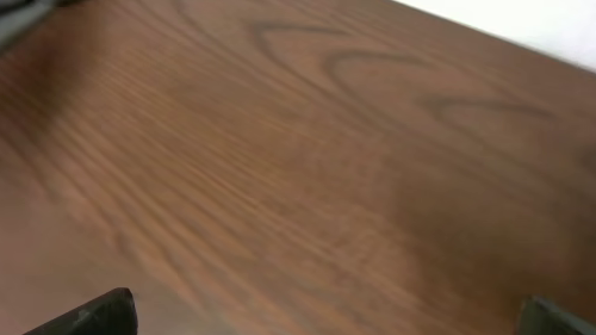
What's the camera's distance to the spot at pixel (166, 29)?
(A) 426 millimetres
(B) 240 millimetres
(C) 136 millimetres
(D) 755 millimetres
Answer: A
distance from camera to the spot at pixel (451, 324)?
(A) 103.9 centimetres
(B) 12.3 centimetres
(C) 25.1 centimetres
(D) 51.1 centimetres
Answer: C
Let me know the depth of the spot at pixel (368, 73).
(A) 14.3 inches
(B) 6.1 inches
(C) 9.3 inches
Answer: A
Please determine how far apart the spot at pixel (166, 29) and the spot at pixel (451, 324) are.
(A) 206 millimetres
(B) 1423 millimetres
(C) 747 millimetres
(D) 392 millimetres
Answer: D
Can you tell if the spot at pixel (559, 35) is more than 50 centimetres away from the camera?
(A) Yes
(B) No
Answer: B
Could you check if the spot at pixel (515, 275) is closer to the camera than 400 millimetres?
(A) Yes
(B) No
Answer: A
